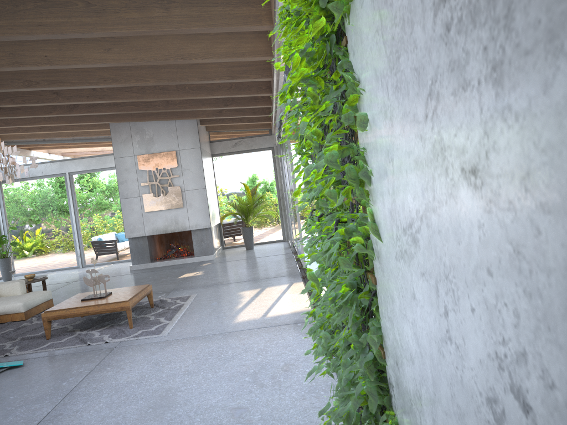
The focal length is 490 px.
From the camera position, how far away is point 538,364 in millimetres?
512

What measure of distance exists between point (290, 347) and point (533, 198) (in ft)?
13.6

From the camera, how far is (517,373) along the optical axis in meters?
0.56

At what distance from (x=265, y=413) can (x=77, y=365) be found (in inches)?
95.2

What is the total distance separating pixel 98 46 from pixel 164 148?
212 inches

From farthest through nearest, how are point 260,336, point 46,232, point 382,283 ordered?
point 46,232, point 260,336, point 382,283

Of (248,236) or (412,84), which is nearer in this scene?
(412,84)

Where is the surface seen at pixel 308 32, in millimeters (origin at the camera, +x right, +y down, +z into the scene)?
(71, -505, 1380)

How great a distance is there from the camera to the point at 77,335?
587 cm

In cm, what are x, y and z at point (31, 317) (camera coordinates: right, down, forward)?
(-375, 157, 731)

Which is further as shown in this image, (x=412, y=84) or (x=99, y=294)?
(x=99, y=294)

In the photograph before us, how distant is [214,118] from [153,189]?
2242mm

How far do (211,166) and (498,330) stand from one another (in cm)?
1306

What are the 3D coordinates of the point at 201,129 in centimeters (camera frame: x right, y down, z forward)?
(-203, -206, 1215)

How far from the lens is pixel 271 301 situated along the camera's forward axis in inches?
253

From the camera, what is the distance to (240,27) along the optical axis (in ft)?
16.9

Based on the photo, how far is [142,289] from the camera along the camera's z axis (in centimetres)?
654

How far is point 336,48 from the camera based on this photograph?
1368 mm

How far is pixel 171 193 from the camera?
11.6 m

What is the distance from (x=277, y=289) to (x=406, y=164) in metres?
6.40

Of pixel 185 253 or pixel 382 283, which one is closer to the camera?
pixel 382 283

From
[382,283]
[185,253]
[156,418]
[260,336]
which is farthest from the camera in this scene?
[185,253]

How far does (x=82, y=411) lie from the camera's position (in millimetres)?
3567
